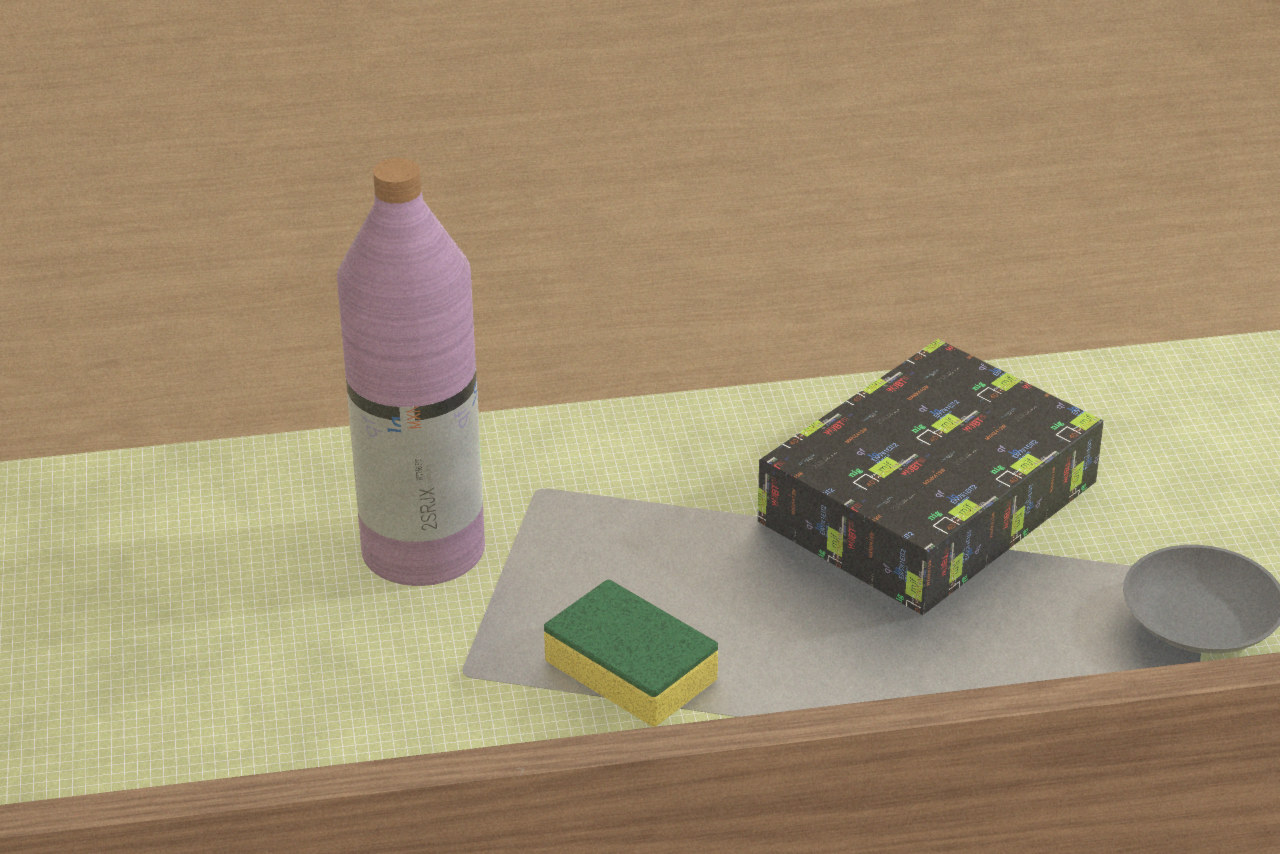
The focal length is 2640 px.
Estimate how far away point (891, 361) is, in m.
3.476
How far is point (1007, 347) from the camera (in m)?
3.500
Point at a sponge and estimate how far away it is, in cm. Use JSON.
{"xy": [631, 652], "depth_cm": 173.3}
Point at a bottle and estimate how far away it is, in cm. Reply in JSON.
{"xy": [411, 387], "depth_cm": 173.8}
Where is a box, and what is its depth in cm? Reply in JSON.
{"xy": [929, 474], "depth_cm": 184.3}
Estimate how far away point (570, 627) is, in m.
1.753
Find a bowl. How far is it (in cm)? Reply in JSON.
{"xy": [1203, 598], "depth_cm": 181.7}
